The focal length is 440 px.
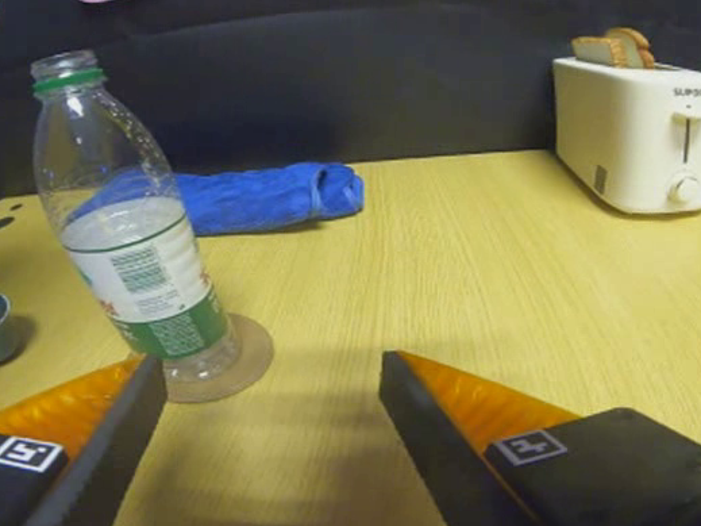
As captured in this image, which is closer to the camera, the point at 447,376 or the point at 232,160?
the point at 447,376

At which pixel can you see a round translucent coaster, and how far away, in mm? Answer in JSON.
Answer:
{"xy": [246, 365], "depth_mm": 247}

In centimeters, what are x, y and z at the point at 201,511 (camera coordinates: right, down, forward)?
(-6.1, 13.7, 16.4)

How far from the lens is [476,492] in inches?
3.28

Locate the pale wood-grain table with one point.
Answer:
[547, 306]

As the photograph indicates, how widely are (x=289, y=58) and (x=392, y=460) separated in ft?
1.49

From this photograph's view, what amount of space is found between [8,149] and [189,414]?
0.56 m

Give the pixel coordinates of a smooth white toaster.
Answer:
(640, 131)

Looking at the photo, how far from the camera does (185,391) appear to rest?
0.22 meters

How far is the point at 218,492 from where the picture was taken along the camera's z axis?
0.572 feet

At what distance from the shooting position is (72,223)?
148 millimetres

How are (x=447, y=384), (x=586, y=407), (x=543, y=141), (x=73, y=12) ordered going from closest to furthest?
(x=447, y=384) → (x=586, y=407) → (x=73, y=12) → (x=543, y=141)

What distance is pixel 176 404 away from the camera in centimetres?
22.4

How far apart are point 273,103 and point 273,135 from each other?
0.164ft

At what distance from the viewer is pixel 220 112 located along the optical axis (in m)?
0.48

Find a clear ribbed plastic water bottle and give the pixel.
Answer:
[123, 245]

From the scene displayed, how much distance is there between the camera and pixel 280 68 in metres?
0.45

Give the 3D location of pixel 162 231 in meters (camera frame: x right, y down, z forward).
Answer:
(-0.080, -0.014, 0.171)

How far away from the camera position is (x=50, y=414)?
3.73 inches

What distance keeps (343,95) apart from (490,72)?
18.9 centimetres

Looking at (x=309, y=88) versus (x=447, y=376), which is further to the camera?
(x=309, y=88)
